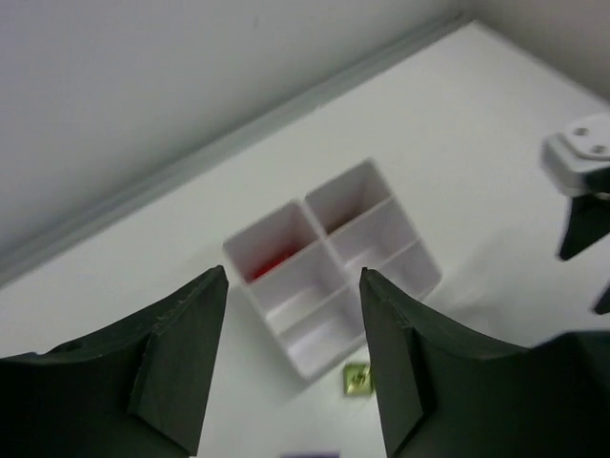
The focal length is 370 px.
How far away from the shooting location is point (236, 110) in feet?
2.026

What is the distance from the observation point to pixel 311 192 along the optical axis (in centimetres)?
39.8

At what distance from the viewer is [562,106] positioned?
0.620m

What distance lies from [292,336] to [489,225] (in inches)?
12.31

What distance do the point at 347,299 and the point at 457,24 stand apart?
637 mm

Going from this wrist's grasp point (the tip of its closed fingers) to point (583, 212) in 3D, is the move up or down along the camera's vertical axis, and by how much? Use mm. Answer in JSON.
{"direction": "up", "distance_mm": 34}

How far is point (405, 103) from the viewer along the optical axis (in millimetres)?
633

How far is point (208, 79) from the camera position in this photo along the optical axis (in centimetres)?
54.0

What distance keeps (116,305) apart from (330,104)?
0.450 meters

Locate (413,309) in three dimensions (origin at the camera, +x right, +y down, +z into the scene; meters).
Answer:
(0.027, 0.021, 0.097)

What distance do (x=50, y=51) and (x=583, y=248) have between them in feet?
1.906

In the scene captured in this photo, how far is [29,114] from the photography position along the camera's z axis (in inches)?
16.59

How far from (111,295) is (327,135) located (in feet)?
1.283

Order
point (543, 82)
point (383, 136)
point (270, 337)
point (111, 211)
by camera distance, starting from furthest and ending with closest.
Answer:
point (543, 82)
point (383, 136)
point (111, 211)
point (270, 337)

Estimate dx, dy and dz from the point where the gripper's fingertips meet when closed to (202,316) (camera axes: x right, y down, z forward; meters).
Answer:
(-0.026, 0.008, -0.034)

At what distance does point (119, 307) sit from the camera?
47.6 centimetres

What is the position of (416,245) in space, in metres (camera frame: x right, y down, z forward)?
(0.120, 0.018, 0.418)

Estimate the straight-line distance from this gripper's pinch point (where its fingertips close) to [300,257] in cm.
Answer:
24.4

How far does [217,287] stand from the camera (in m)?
0.135

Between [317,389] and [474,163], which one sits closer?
[317,389]

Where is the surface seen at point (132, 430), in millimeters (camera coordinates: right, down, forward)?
(-34, 38, 71)

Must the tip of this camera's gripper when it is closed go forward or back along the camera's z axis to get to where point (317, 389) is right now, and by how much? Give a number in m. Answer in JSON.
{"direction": "forward", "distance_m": 0.275}

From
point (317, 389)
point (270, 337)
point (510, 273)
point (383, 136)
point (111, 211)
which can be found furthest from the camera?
point (383, 136)

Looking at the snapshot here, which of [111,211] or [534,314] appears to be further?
[111,211]

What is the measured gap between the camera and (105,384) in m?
0.061

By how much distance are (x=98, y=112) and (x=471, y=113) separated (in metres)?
0.561

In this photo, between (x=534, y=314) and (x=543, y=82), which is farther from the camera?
(x=543, y=82)
